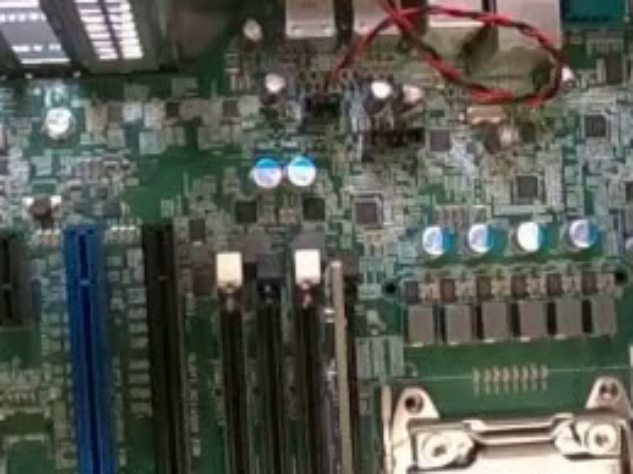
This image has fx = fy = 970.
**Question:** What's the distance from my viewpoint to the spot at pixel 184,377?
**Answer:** It's roughly 25.9 centimeters from the lens.

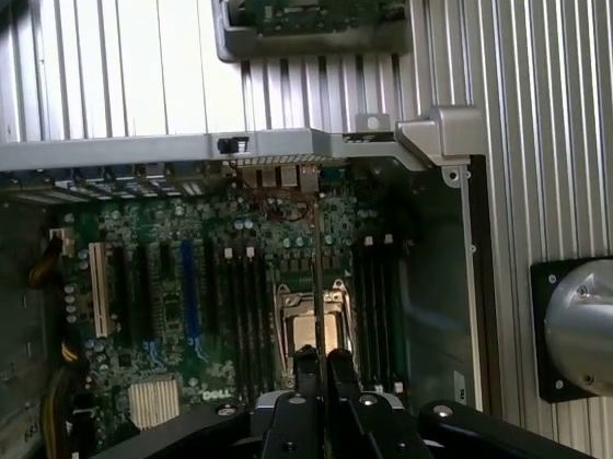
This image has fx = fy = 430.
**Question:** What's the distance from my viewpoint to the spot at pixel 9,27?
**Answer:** It's roughly 40.0 centimeters from the lens.

